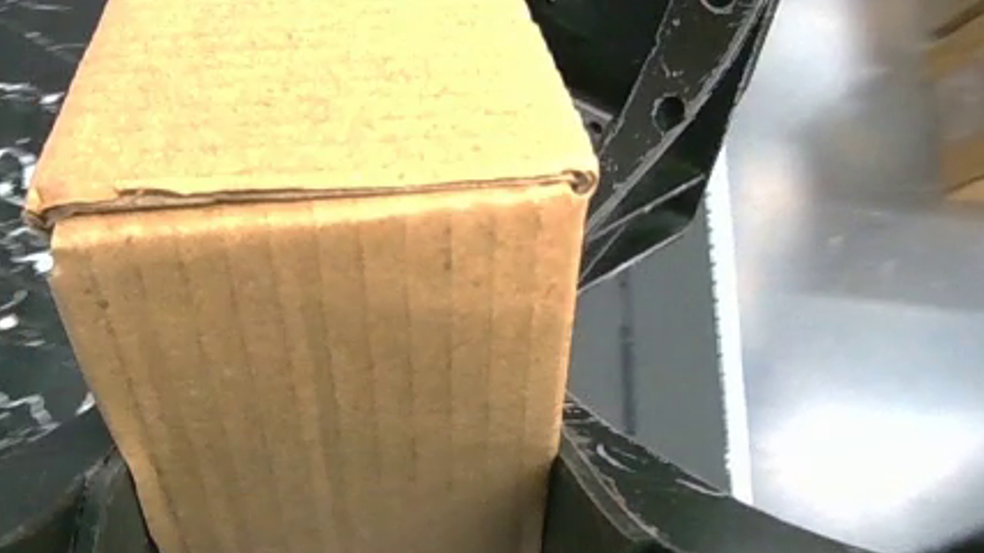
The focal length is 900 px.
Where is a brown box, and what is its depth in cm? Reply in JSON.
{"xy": [314, 173], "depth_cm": 7.8}
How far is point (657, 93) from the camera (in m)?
0.24
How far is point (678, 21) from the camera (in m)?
0.23
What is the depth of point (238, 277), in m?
0.08
